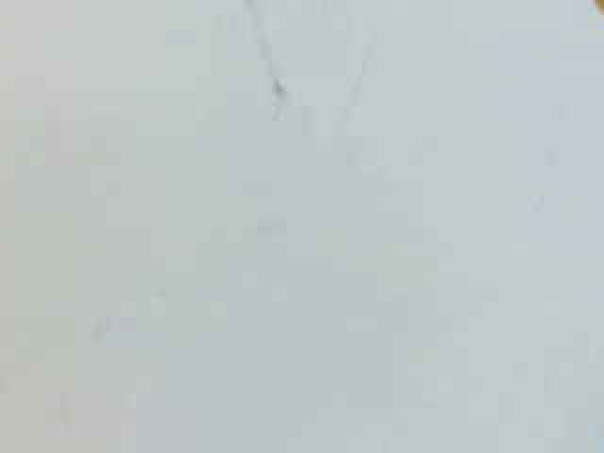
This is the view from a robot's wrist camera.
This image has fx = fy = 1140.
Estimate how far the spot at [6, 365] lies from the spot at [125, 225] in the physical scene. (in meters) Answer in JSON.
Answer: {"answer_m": 0.050}
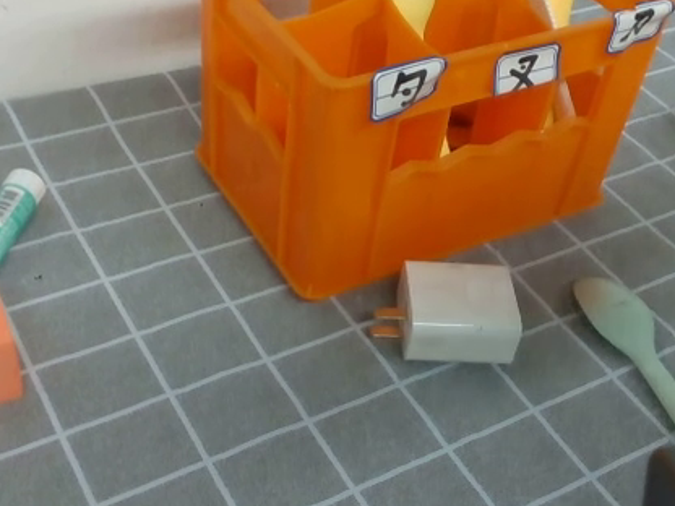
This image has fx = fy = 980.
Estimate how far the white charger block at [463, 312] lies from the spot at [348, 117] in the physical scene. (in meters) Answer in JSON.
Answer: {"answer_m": 0.111}
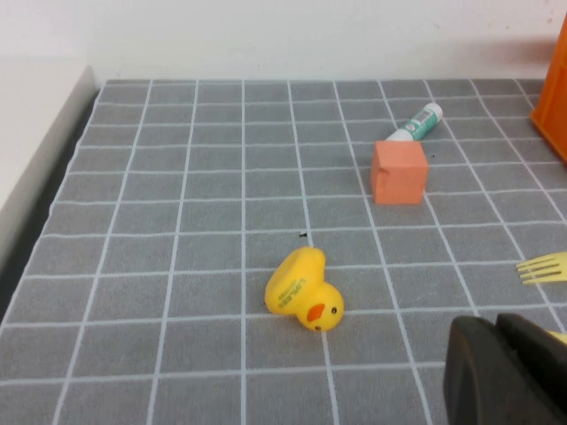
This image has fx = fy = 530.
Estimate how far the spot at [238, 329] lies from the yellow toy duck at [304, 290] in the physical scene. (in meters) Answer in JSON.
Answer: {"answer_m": 0.050}
